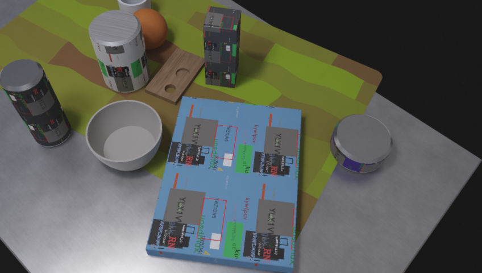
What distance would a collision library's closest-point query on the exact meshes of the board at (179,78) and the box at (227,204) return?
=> 1.0 centimetres
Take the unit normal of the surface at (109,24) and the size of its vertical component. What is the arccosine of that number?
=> 0°
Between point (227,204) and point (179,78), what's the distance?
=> 24.0 centimetres
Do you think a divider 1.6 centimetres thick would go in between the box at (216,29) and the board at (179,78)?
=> no
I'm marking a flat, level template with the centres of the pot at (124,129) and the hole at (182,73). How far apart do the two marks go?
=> 15.4 centimetres
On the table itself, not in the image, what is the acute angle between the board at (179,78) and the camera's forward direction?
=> 23°
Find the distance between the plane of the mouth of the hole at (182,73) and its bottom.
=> 0.5 centimetres
